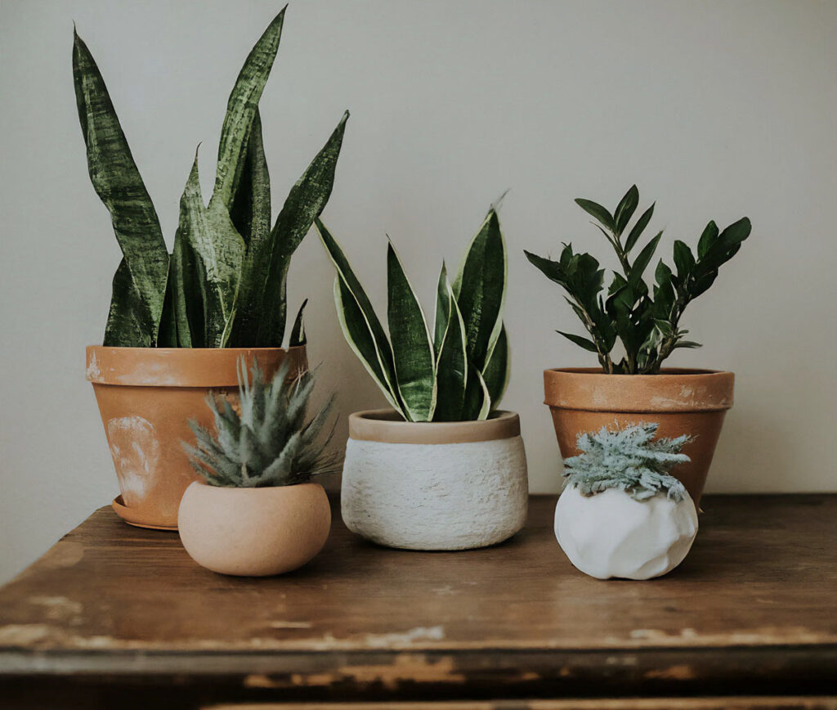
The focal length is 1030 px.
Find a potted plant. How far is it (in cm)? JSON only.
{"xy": [190, 282], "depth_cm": 94.3}
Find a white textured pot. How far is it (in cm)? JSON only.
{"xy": [434, 482], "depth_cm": 87.3}
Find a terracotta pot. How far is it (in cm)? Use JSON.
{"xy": [163, 415], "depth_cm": 90.8}
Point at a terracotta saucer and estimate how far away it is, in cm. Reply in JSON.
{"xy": [135, 518], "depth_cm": 94.4}
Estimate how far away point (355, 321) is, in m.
0.935
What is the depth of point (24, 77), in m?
1.132
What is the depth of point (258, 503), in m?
0.797
